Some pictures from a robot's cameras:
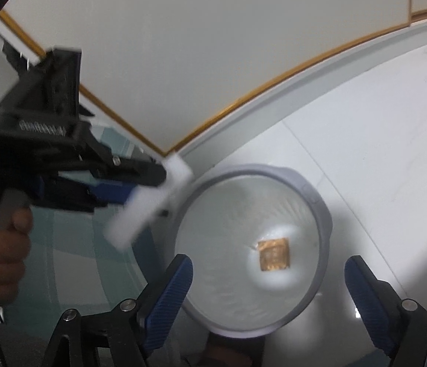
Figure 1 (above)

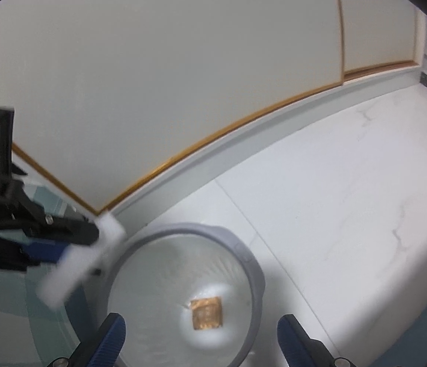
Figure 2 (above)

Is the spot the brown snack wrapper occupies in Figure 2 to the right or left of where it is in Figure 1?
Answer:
left
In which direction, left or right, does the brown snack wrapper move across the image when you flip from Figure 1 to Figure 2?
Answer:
left
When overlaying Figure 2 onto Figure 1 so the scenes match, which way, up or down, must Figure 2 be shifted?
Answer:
up
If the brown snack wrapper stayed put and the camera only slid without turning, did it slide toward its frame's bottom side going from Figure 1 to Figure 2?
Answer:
no
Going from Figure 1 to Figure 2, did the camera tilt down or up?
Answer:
up
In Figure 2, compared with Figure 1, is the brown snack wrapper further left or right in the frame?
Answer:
left
